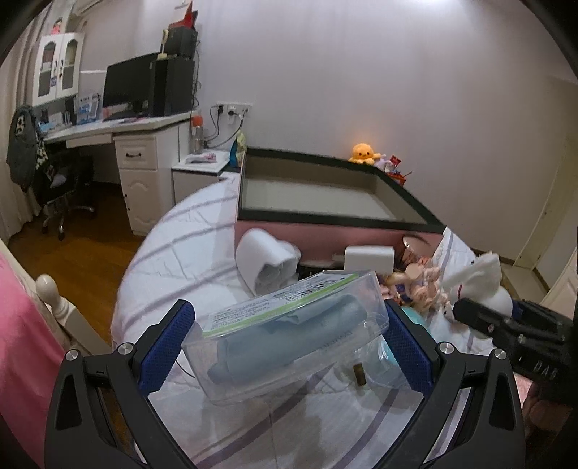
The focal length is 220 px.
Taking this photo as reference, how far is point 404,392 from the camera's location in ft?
0.41

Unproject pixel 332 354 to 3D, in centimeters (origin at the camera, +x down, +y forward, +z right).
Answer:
(4.9, 8.1, 2.0)

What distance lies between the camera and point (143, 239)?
1.22 m

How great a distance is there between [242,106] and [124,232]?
1142 mm

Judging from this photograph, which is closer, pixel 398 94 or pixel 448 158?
pixel 398 94

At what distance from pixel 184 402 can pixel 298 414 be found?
0.244ft

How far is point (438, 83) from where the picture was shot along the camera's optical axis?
0.96 metres

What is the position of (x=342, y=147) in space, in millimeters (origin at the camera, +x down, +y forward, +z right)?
(-589, 1346, 386)

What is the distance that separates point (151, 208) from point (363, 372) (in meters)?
1.30

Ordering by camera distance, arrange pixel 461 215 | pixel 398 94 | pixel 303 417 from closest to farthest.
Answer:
1. pixel 303 417
2. pixel 398 94
3. pixel 461 215

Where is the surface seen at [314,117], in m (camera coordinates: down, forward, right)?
(-0.753, 1.250, 0.197)

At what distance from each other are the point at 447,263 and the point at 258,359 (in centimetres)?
33.3

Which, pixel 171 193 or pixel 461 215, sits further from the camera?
pixel 461 215

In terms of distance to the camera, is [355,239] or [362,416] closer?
[362,416]

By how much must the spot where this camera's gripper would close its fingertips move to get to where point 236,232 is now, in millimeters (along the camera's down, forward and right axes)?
(-39, 81, -45)

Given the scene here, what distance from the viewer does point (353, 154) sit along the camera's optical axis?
4.125ft

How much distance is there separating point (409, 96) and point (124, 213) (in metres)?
2.20

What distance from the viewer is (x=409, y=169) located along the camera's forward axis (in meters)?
1.36

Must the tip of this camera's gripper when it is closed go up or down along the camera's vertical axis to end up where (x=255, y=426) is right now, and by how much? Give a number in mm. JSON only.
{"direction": "down", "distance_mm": 83}

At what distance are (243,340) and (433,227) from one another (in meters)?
0.28

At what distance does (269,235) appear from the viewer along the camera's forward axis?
0.644ft

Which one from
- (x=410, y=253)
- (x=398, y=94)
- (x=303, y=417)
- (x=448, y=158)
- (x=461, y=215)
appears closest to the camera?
(x=303, y=417)

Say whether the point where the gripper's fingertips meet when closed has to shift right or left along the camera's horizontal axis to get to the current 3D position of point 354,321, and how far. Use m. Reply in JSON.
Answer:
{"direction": "right", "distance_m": 0.031}

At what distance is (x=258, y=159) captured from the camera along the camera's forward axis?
391 millimetres

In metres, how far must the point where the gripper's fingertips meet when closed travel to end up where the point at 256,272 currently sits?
0.05

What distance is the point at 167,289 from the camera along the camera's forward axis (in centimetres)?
17.4

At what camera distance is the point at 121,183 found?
100.2cm
